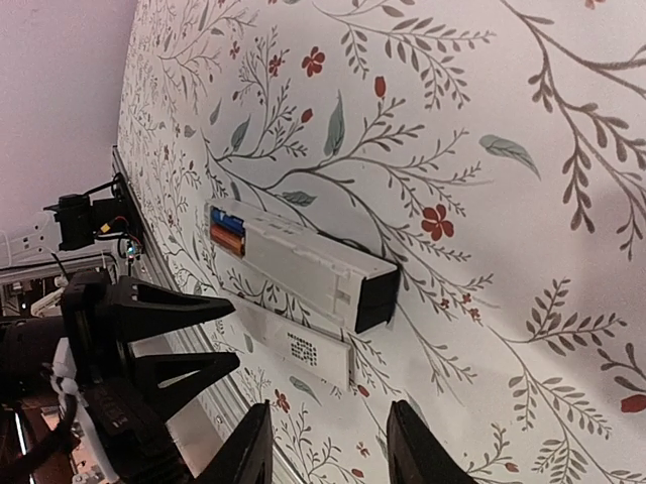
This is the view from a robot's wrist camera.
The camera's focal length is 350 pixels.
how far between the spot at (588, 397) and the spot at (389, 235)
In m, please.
0.104
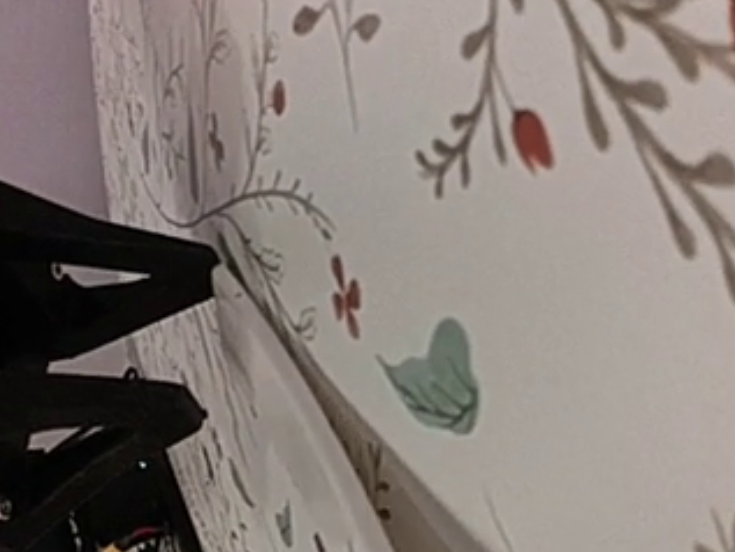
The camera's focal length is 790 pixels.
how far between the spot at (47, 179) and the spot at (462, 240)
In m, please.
0.624
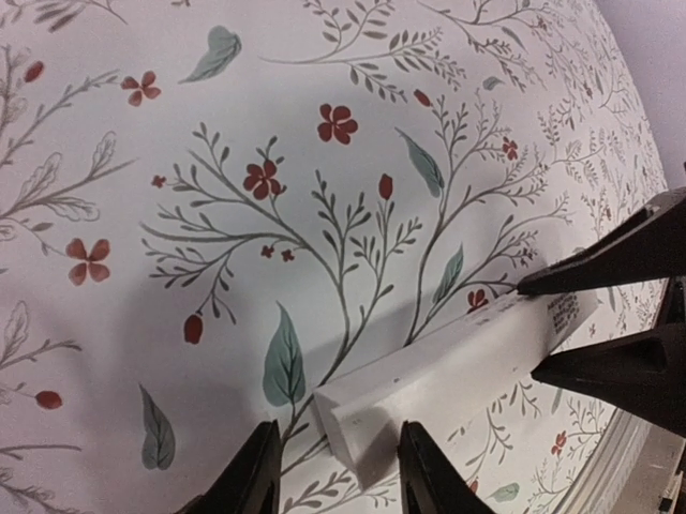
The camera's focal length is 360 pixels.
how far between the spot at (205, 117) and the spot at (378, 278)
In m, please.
0.080
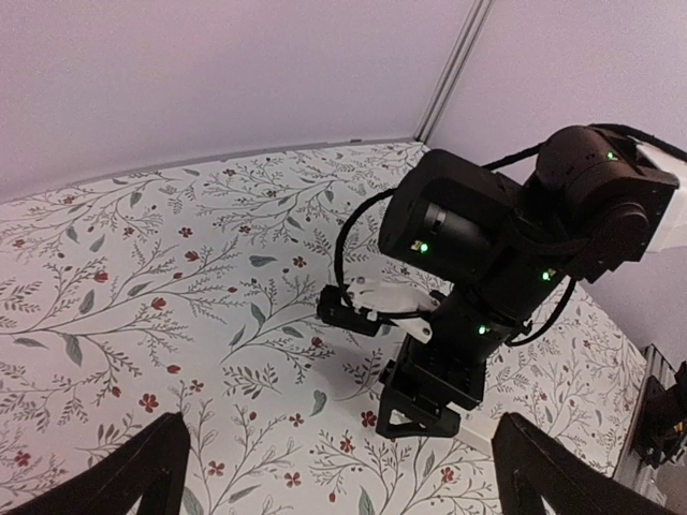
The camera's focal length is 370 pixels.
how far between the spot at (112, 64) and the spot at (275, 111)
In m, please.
0.282
